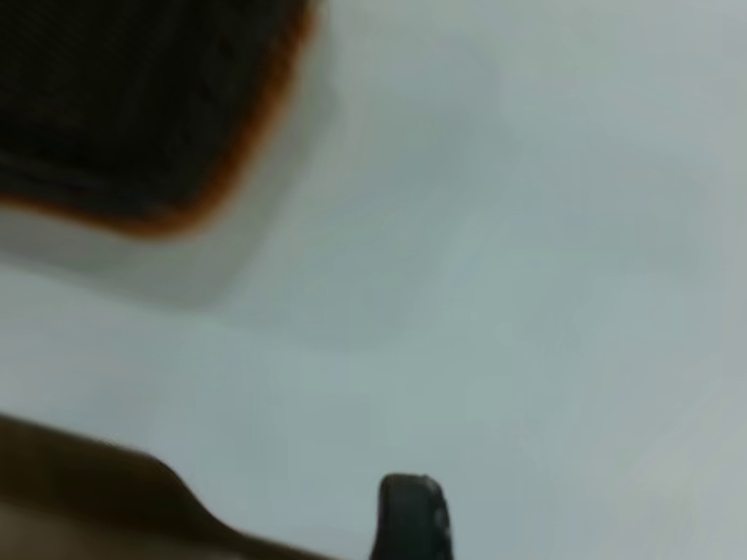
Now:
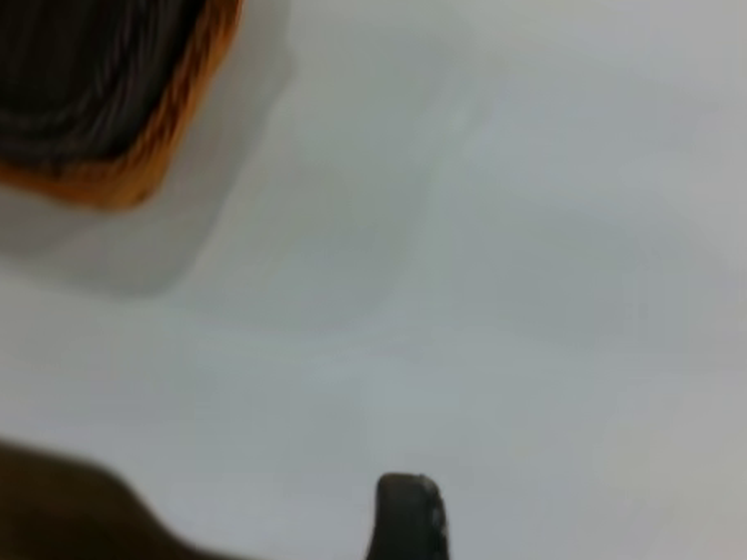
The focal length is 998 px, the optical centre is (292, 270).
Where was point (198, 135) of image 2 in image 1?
[246, 170]
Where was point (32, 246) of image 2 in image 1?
[95, 264]
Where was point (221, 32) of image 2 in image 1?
[273, 88]
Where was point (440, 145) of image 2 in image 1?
[464, 190]
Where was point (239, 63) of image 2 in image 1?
[286, 104]
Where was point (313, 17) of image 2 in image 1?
[355, 63]
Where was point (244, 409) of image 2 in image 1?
[278, 421]
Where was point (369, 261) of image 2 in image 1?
[394, 293]
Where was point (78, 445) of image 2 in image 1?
[132, 445]
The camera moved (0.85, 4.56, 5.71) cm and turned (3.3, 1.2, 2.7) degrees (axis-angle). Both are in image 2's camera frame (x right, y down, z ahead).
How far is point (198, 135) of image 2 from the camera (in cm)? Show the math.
In image 1: (246, 170)
Lens distortion: small
With the camera's turn undone = (246, 170) rotated by (-3.3, -1.2, -2.7) degrees = (222, 230)
Shift in y = 230 - 135 = 95 px
Pixels from centre = 230 - 270 = -40 px
Depth = (focal length · move down - pixels from centre · move ahead) / shift = (998 · 4.56 - (-40) · 5.71) / 95 = (4550.88 - (-228.4)) / 95 = 4779.28 / 95 = 50.3 cm
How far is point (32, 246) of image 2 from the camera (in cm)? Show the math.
In image 1: (95, 264)
Lens distortion: small
With the camera's turn undone = (95, 264) rotated by (-3.3, -1.2, -2.7) degrees = (74, 331)
Shift in y = 331 - 246 = 85 px
Pixels from centre = 331 - 270 = 61 px
Depth = (focal length · move down - pixels from centre · move ahead) / shift = (998 · 4.56 - 61 · 5.71) / 85 = (4550.88 - 348.31) / 85 = 4202.57 / 85 = 49.4 cm
